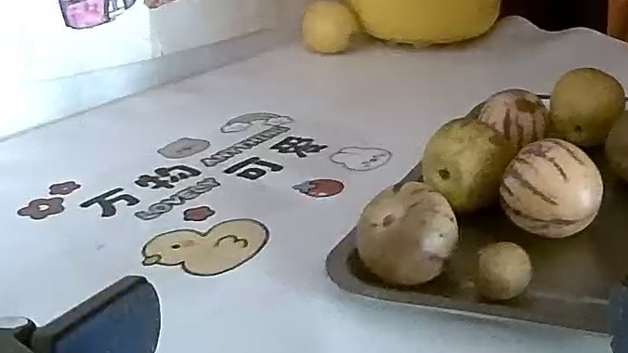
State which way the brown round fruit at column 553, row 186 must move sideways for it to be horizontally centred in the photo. left
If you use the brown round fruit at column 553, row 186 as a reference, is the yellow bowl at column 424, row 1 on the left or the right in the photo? left
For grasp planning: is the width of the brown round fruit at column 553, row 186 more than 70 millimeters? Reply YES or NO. NO
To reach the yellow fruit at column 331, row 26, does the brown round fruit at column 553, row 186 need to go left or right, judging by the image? left
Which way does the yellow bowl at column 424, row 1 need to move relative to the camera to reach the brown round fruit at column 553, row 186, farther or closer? closer
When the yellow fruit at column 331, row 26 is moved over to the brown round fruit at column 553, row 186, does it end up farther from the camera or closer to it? closer
